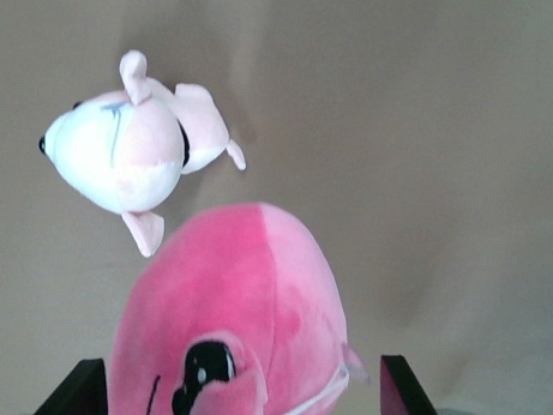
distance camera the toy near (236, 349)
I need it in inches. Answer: 7.1 in, roughly.
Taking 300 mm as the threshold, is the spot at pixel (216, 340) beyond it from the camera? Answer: no
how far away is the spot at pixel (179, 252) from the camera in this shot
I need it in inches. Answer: Around 9.2 in.
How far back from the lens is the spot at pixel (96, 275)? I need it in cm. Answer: Somewhere near 57.8 cm.
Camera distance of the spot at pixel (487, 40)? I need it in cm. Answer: 50.9 cm.
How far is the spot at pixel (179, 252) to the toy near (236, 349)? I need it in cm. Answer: Straight line: 7.0 cm.
